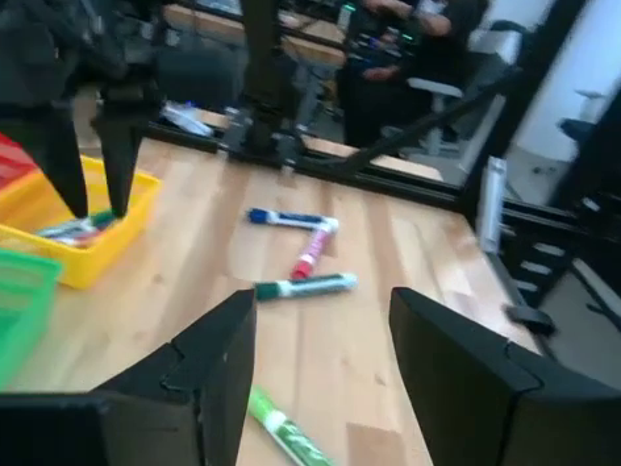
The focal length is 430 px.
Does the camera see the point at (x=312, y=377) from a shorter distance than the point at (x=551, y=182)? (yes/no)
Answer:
yes
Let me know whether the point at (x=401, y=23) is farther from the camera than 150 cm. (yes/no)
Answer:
yes
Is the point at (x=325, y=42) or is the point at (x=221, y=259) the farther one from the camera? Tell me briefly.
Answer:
The point at (x=325, y=42) is farther.
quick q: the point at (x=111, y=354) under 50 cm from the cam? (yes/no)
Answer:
yes
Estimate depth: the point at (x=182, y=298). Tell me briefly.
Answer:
Maybe 40.5 cm.
